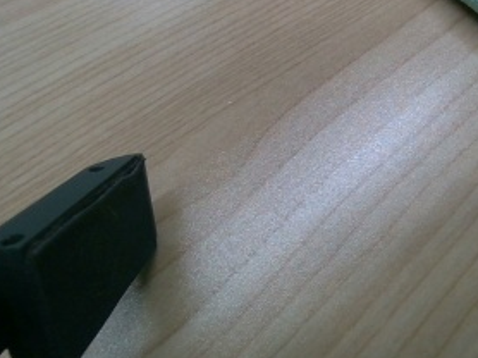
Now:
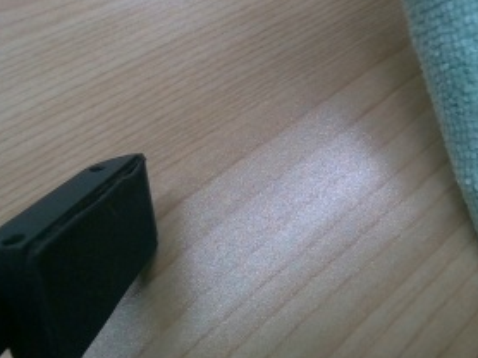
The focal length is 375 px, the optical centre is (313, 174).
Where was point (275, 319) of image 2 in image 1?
[404, 185]
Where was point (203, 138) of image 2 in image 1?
[317, 45]
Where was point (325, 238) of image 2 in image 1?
[437, 122]
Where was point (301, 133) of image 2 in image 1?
[403, 40]
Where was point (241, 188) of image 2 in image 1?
[357, 84]
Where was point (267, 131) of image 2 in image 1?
[372, 39]
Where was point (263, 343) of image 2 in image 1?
[397, 203]
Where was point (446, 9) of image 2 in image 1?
out of view
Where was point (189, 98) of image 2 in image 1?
[299, 14]
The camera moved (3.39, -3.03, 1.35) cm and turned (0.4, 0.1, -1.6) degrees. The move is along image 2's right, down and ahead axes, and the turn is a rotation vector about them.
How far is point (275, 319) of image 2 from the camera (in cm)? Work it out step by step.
In image 1: (404, 185)
Lens distortion: small
Without the rotation = (404, 185) rotated by (-0.4, -0.1, 1.6) degrees = (403, 190)
Shift in y = 190 - 319 = -129 px
Pixels from centre = 190 - 174 = 16 px
Depth = (focal length * move down - pixels from centre * move ahead) / shift = (375 * (-3.03) - 16 * 1.35) / (-129) = (-1136.25 - 21.6) / (-129) = -1157.85 / (-129) = 9.0 cm
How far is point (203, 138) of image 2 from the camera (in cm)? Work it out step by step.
In image 1: (317, 45)
Lens distortion: small
Without the rotation = (317, 45) rotated by (-0.4, -0.1, 1.6) degrees = (320, 48)
Shift in x = 320 - 203 = 117 px
Pixels from centre = 320 - 313 = 7 px
Depth = (focal length * move right - pixels from centre * move ahead) / shift = (375 * 3.39 - 7 * 1.35) / 117 = (1271.25 - 9.45) / 117 = 1261.8 / 117 = 10.8 cm
